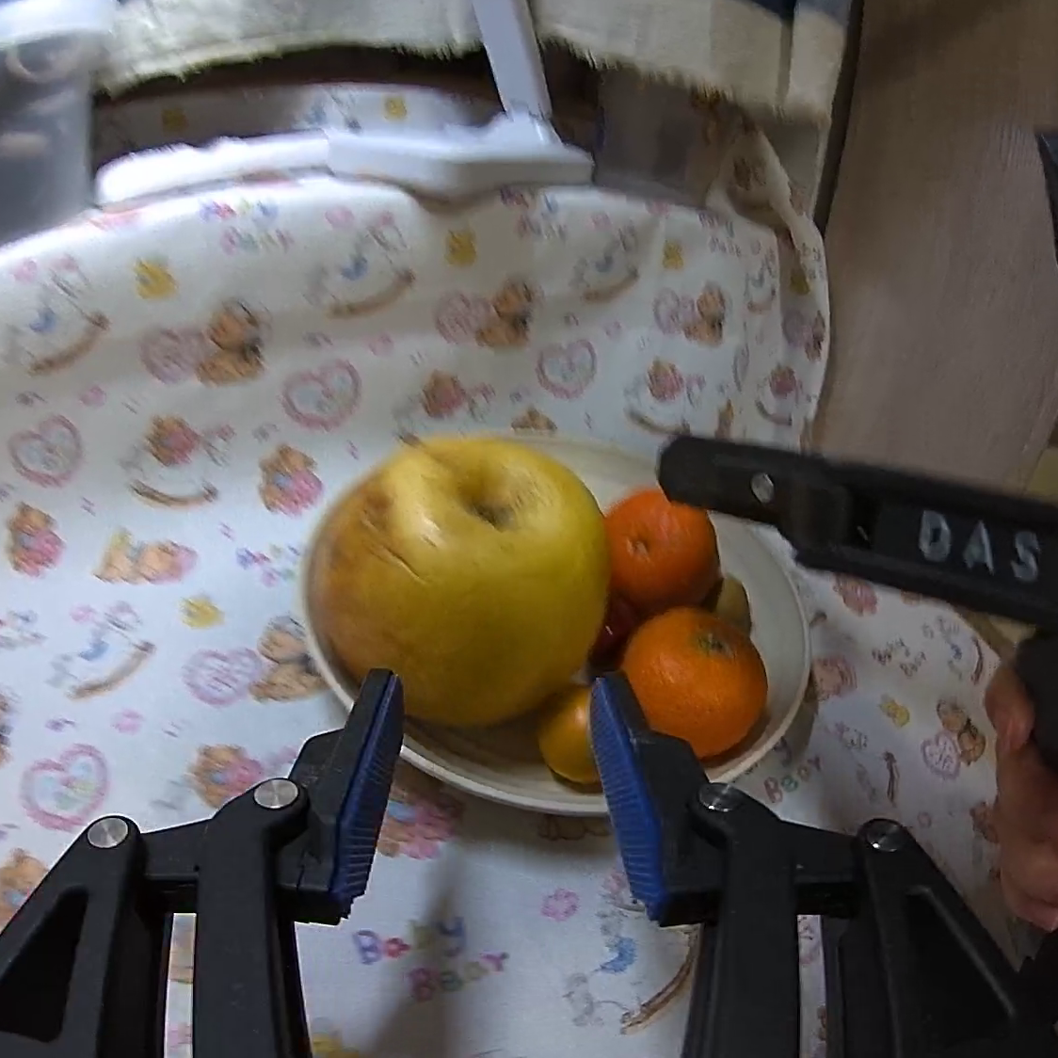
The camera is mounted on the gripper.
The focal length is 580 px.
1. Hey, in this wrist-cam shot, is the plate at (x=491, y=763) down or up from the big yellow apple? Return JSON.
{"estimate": "down"}
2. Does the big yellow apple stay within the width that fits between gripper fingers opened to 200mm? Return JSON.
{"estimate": true}
